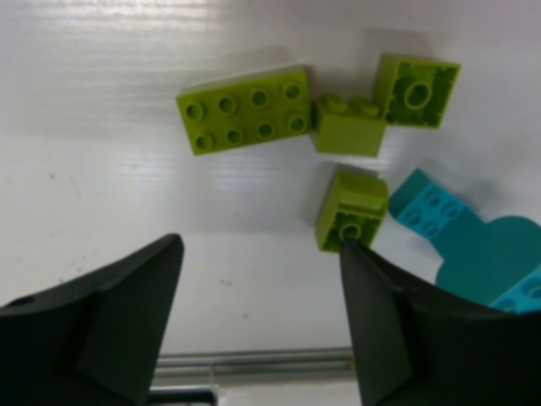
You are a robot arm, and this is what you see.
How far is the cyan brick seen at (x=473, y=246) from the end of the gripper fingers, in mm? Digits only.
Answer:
124
